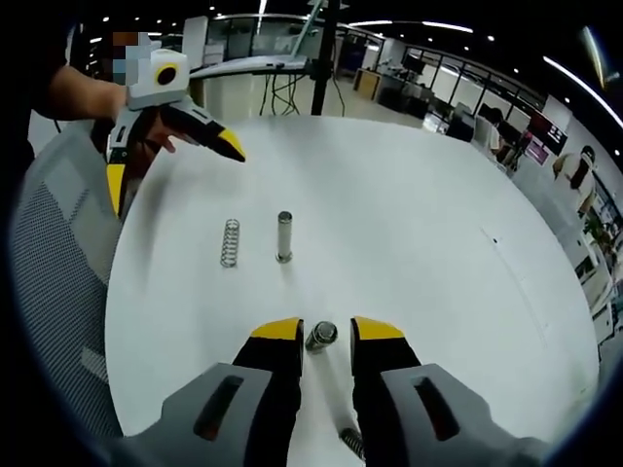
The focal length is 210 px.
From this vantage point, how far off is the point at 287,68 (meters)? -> 0.325 meters or so.
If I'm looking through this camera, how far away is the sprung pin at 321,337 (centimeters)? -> It's about 11.0 centimeters away.
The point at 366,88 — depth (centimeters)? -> Roughly 386.9 centimeters.
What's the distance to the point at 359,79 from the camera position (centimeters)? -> Looks like 391.7 centimeters.
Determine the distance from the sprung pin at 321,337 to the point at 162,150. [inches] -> I get 18.0 inches.
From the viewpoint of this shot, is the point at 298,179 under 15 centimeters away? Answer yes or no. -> No.
